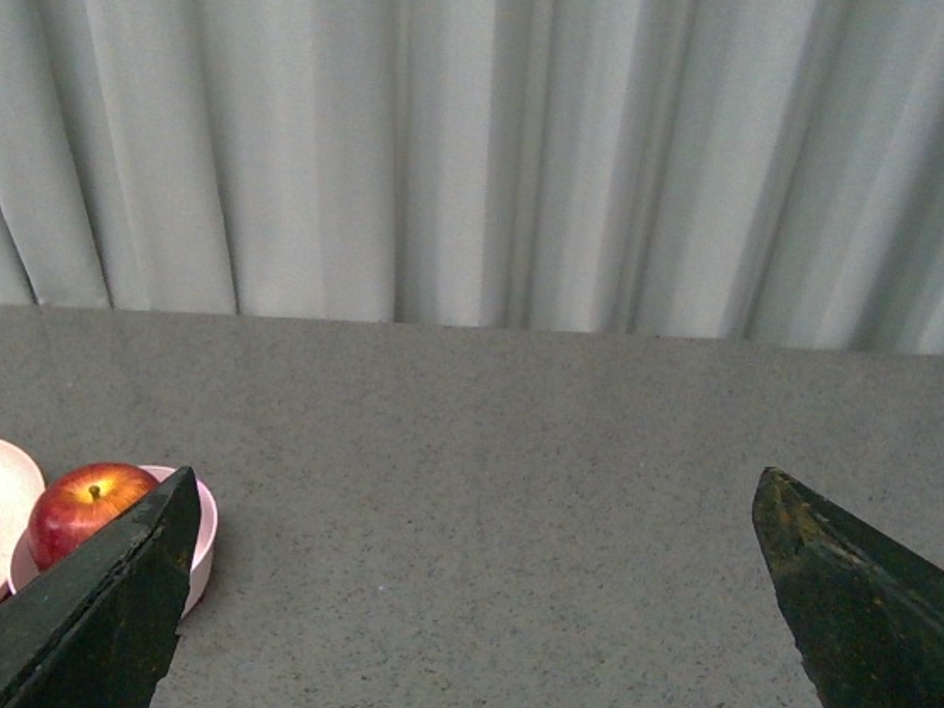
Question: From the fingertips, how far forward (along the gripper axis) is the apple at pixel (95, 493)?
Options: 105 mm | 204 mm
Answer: 204 mm

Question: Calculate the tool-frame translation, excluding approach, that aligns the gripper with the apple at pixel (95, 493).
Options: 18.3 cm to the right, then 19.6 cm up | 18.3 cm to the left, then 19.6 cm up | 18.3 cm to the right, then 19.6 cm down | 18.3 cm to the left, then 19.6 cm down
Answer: 18.3 cm to the left, then 19.6 cm down

